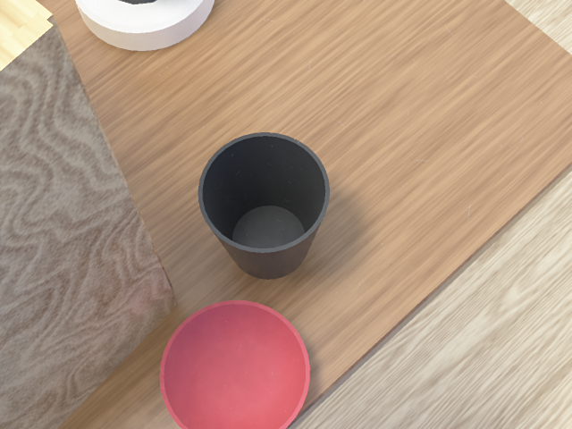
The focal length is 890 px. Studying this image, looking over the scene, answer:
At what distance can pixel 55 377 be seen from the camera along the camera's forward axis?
1.915ft

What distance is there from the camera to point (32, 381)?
55.7 centimetres

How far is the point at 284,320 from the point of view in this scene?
0.651 m

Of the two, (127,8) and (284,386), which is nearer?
(284,386)

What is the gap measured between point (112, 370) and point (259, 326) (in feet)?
0.376

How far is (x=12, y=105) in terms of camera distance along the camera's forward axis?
1.171 feet

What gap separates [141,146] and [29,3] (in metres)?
0.390

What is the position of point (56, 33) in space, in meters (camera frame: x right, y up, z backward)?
(-0.090, 0.071, -0.350)

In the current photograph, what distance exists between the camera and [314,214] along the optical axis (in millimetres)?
660

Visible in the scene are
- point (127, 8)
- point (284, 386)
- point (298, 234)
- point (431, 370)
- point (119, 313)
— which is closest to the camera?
point (119, 313)

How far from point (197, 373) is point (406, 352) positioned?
1019 mm

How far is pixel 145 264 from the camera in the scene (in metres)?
0.579

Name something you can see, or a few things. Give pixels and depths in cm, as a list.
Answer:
- bowl (234,369): 66.1 cm

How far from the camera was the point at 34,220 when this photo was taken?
1.410ft

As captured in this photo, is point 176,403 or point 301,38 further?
point 301,38

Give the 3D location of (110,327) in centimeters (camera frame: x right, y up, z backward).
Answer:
(-11.9, -7.7, -60.3)

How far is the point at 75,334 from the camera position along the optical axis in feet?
1.847

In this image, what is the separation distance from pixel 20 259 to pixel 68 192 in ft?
0.138
